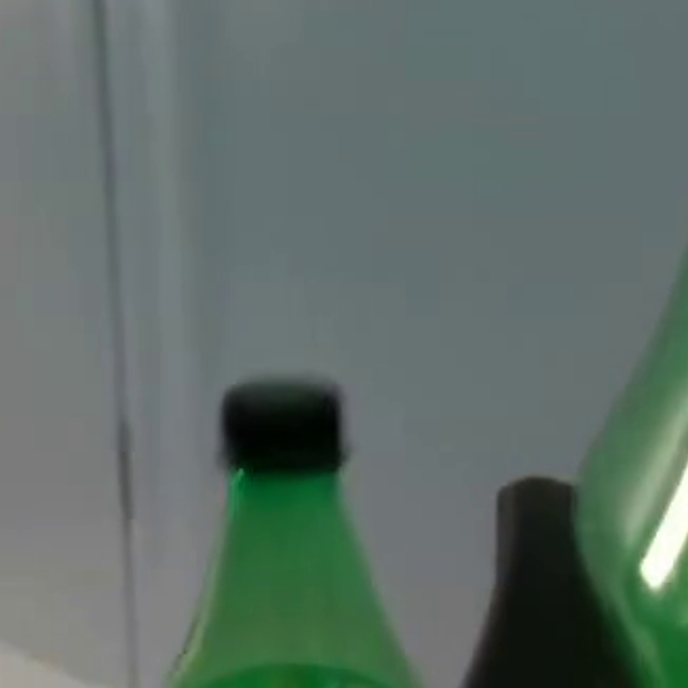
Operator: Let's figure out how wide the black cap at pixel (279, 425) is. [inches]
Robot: 1.1 inches
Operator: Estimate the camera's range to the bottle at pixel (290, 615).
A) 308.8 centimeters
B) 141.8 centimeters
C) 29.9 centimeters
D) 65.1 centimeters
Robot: C
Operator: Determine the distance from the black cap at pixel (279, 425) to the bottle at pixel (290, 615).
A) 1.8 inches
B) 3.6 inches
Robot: A
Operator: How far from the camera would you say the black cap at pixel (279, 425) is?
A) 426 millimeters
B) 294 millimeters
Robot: B
